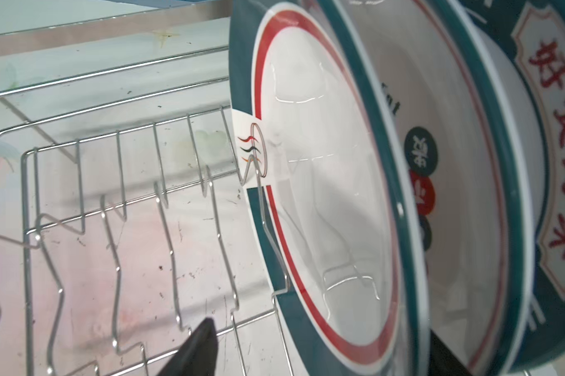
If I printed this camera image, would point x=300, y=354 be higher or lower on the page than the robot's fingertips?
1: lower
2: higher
1
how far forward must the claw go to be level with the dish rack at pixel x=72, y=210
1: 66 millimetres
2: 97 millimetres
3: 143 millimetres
3
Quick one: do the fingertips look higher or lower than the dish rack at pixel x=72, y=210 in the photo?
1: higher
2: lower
2
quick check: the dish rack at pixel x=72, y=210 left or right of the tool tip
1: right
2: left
2
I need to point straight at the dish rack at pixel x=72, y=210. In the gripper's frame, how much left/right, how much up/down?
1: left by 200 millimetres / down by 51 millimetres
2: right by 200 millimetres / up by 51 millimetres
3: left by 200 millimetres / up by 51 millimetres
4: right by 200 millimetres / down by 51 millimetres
1
